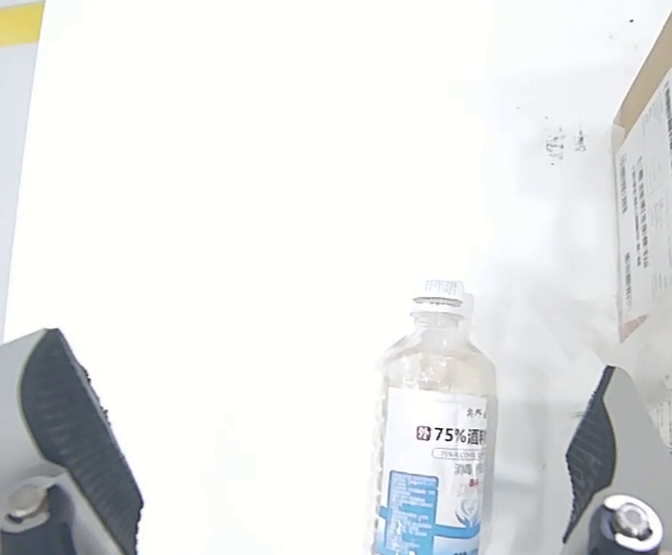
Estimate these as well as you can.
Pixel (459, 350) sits 28cm from the camera.
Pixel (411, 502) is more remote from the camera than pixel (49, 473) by 17cm.
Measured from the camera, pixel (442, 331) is 29cm away.
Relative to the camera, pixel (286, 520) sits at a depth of 33cm.
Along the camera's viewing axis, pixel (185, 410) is 36cm out.
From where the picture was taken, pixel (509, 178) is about 34cm away.
